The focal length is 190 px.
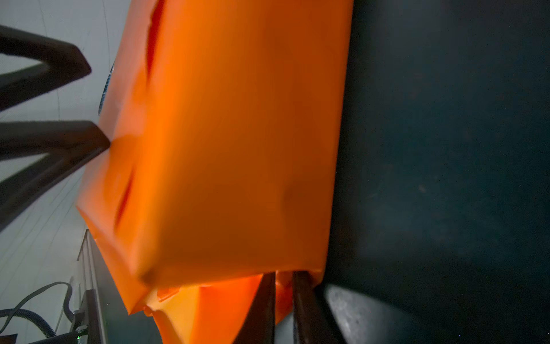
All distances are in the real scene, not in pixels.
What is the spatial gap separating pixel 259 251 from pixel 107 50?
629 millimetres

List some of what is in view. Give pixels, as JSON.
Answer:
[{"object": "paper", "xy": [232, 149]}]

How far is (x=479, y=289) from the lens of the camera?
60mm

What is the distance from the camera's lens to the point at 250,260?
0.233 ft

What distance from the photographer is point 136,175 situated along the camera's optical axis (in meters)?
0.065

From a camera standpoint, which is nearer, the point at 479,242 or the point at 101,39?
the point at 479,242

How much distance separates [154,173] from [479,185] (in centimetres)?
10.3

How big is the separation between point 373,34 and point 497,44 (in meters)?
0.049

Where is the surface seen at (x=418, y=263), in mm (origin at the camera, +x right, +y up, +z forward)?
(50, -34, 71)

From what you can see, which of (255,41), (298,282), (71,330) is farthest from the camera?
(71,330)

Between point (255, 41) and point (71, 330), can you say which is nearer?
point (255, 41)

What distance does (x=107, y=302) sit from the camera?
283mm

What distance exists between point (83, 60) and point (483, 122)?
19.3cm

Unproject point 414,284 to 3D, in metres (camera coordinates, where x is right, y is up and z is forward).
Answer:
(0.048, -0.041, 0.070)

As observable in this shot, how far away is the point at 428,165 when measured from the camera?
75mm

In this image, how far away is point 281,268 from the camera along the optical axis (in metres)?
0.077

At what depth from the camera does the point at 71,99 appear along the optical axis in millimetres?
432

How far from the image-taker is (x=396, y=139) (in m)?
0.084
